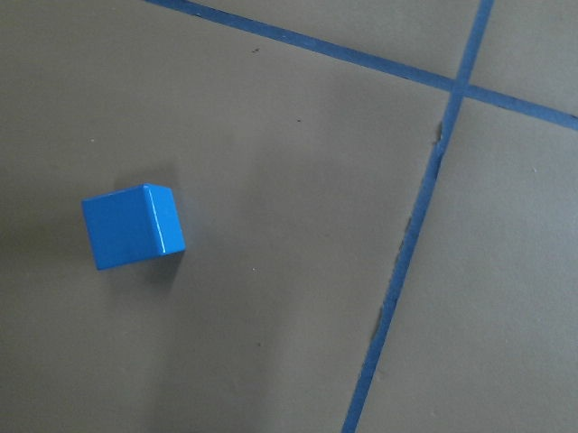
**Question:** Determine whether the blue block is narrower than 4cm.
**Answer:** no

